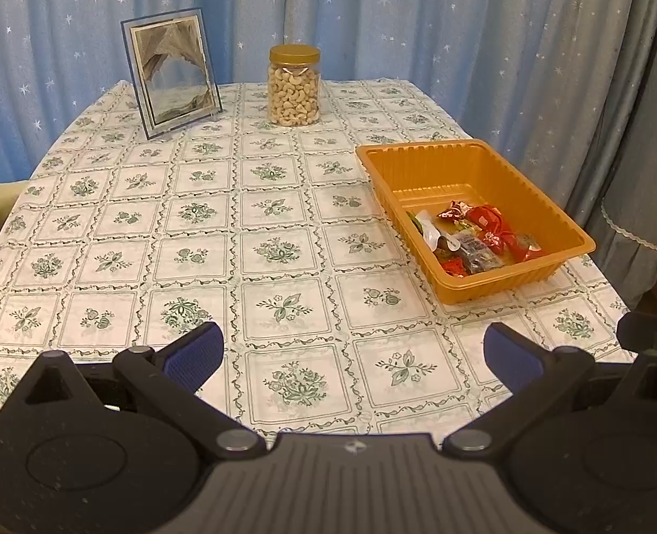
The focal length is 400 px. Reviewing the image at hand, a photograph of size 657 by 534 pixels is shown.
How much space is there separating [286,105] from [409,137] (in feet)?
0.75

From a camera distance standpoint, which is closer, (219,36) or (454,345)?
(454,345)

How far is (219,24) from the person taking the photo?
0.82 meters

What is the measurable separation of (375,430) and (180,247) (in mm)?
299

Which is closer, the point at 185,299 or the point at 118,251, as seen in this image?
the point at 185,299

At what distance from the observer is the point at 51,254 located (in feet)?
1.38

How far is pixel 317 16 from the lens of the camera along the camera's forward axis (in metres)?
0.85

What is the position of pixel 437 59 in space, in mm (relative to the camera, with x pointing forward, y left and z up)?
(994, -308, 587)

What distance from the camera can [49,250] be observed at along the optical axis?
42.7cm

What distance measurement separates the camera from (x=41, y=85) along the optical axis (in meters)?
0.77

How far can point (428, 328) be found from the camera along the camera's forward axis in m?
0.38

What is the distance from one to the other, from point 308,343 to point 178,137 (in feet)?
1.55

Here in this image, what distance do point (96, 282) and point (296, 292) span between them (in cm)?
22.9

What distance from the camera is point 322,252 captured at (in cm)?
45.4

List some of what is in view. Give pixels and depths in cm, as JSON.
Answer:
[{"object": "orange plastic tray", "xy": [421, 166], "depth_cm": 54.0}, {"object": "floral tablecloth", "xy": [204, 238], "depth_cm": 46.2}]

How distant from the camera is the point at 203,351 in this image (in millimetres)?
124

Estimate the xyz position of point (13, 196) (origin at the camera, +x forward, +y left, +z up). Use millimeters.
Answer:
(816, 860, 162)

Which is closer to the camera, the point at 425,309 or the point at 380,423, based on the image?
the point at 380,423
